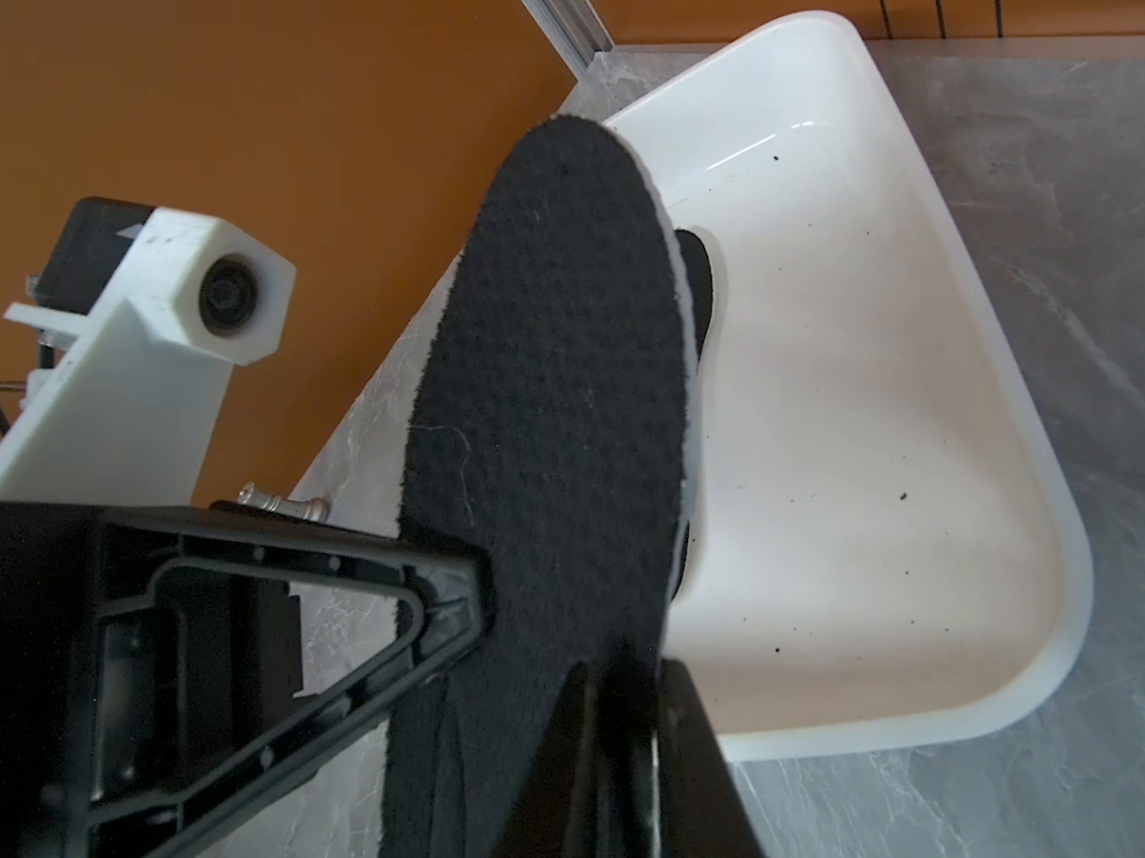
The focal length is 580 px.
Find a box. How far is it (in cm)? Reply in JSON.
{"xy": [846, 412], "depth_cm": 29.6}
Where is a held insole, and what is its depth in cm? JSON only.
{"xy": [549, 395], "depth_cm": 11.6}
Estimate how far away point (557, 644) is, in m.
0.106
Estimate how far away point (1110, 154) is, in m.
0.286
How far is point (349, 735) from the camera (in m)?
0.115
